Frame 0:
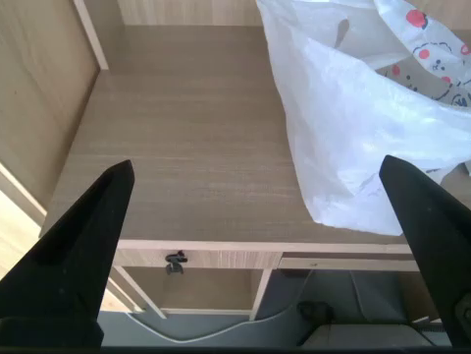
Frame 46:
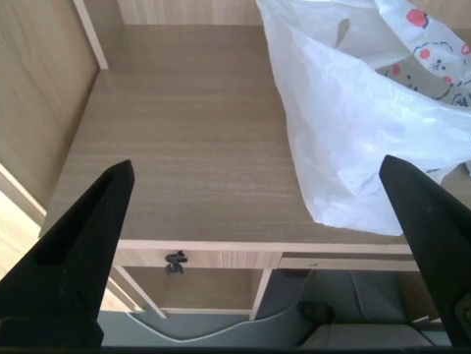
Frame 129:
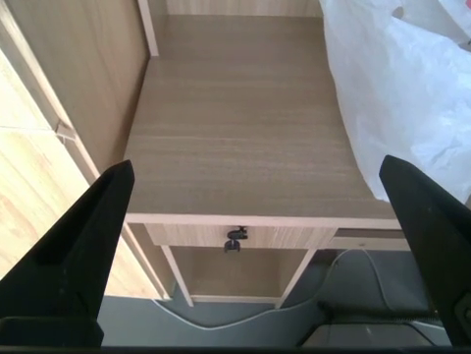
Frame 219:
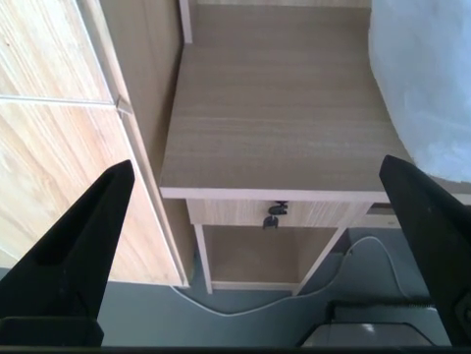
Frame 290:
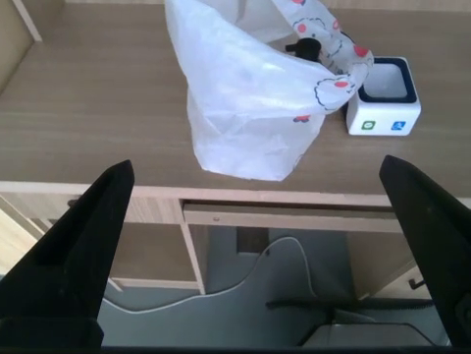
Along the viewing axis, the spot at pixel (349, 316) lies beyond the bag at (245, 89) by 67 centimeters.
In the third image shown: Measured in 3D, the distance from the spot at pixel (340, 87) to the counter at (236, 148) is 18 centimeters.
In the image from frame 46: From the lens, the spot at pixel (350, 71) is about 29 centimeters away.
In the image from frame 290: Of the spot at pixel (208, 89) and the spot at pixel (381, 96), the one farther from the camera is the spot at pixel (381, 96).
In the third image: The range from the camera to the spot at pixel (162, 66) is 58 centimeters.
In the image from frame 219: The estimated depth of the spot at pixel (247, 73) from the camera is 58 centimeters.
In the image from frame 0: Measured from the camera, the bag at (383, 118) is 30 centimeters away.
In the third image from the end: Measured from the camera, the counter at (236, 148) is 48 centimeters away.
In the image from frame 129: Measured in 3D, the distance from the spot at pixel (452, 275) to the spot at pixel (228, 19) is 68 centimeters.
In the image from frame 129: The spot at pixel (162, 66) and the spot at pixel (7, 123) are 30 centimeters apart.
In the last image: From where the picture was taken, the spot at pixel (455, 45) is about 66 centimeters away.
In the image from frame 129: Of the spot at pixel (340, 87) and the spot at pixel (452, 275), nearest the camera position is the spot at pixel (452, 275).
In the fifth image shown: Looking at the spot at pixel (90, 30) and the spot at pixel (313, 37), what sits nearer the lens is the spot at pixel (313, 37).
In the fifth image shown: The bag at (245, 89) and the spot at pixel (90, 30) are 47 centimeters apart.
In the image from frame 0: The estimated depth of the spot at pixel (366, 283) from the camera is 107 centimeters.
